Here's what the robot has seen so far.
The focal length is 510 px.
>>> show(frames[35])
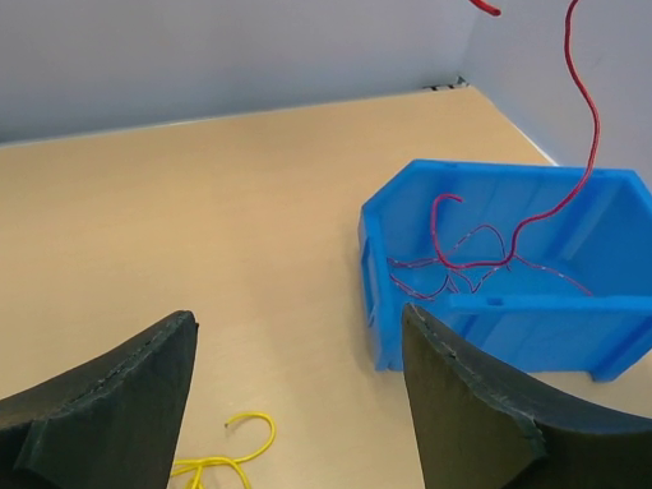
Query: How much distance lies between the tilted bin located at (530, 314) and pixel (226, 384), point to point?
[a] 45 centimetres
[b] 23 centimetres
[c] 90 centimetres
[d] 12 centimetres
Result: [b]
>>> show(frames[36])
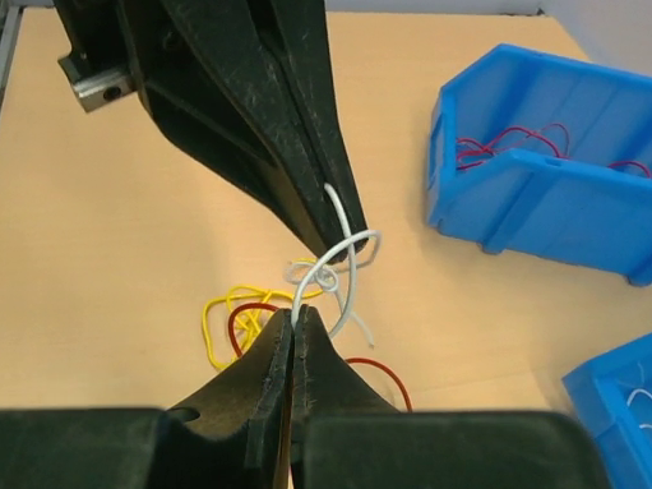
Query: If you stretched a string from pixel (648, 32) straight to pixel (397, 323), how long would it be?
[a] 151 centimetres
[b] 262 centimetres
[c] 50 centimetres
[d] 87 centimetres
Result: [c]
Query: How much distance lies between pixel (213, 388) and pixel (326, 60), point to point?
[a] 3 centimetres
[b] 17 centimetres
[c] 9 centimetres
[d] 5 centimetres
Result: [c]
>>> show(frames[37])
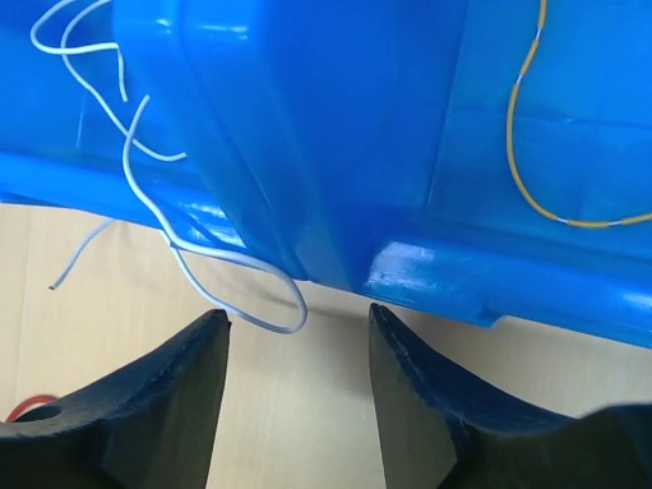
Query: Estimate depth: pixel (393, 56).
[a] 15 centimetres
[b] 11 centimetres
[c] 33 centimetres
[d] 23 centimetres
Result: [b]
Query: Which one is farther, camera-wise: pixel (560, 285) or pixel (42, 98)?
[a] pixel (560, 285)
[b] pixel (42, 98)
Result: [b]
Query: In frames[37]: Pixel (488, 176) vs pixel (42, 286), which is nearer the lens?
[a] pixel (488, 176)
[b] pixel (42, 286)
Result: [a]
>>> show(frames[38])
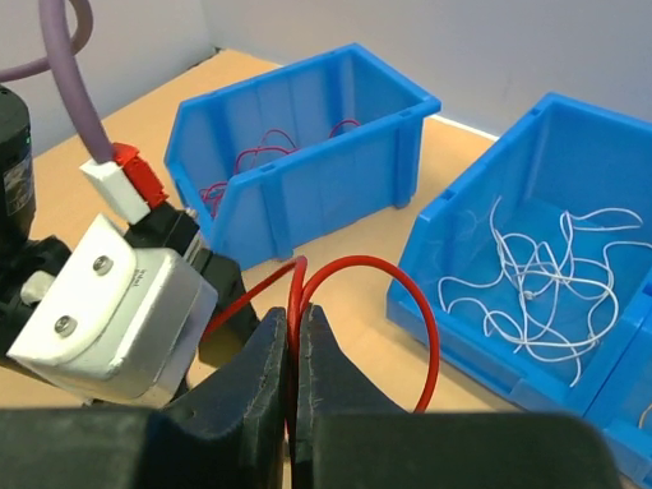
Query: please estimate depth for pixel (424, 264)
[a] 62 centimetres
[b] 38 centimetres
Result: [b]
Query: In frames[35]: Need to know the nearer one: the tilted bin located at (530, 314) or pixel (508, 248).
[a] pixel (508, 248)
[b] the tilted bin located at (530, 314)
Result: [b]
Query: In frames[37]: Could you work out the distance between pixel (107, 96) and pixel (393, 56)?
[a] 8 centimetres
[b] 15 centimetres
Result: [b]
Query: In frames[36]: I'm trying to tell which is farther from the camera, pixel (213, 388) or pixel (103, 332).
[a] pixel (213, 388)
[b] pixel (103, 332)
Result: [b]
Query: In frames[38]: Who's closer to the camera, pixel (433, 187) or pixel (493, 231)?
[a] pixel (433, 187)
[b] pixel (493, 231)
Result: [b]
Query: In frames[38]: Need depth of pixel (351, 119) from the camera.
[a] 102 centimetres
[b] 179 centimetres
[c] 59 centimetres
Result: [c]
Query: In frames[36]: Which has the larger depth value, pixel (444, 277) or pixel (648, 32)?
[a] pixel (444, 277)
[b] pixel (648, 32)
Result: [b]
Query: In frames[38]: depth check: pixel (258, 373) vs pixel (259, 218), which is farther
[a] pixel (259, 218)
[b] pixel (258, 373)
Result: [a]
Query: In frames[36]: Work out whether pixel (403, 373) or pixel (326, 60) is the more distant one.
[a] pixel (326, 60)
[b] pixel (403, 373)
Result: [b]
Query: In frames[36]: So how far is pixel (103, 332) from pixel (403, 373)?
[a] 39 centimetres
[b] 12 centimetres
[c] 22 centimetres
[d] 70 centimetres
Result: [c]
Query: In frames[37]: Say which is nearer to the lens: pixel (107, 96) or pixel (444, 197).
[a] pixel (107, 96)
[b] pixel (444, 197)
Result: [b]
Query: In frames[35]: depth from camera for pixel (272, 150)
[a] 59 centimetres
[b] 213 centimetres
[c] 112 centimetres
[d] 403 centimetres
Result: [a]
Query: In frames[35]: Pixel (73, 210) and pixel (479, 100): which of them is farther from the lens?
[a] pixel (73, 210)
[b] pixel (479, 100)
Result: [b]
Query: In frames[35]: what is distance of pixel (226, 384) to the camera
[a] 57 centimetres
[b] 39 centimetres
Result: [b]
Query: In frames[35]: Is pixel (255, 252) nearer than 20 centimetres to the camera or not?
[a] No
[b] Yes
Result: [a]
